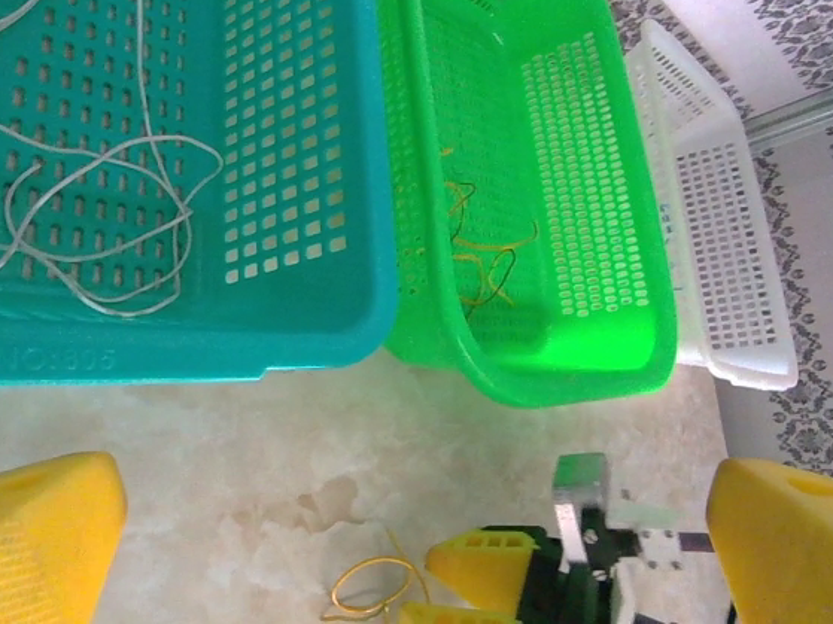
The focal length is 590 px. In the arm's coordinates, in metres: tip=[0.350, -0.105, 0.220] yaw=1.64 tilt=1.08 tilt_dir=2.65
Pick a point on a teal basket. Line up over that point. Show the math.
Teal basket: pixel (167, 349)
Where the gripper would land: (47, 497)
Offset right in the image: about -0.004 m
Offset up in the image: about 0.039 m
Image right, in the arm's axes = (cos(yaw), sin(yaw)) = (cos(1.64), sin(1.64)) = (-0.069, 0.998)
Image up, in the arm's axes = (-sin(yaw), cos(yaw)) = (-0.998, -0.069)
Move = offset right * image right + offset up * image up = -0.004 * (-0.069, 0.998) + 0.039 * (-0.998, -0.069) = (-0.039, -0.007) m
New position = tip + move = (0.350, -0.105) + (-0.039, -0.007) = (0.311, -0.112) m
Length of the move = sqrt((-0.039)^2 + (-0.007)^2) = 0.040 m
Lined up before the move (within 0.02 m)? 0.040 >= 0.02, so no
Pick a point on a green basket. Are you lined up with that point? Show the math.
Green basket: pixel (569, 356)
Where the gripper would land: (47, 497)
Offset right in the image: about 0.349 m
Offset up in the image: about 0.115 m
Image right, in the arm's axes = (cos(yaw), sin(yaw)) = (cos(1.64), sin(1.64)) = (-0.069, 0.998)
Image up, in the arm's axes = (-sin(yaw), cos(yaw)) = (-0.998, -0.069)
Move = offset right * image right + offset up * image up = 0.349 * (-0.069, 0.998) + 0.115 * (-0.998, -0.069) = (-0.139, 0.340) m
New position = tip + move = (0.350, -0.105) + (-0.139, 0.340) = (0.211, 0.235) m
Length of the move = sqrt((-0.139)^2 + 0.340^2) = 0.367 m
Lined up (within 0.02 m)? 0.367 >= 0.02, so no
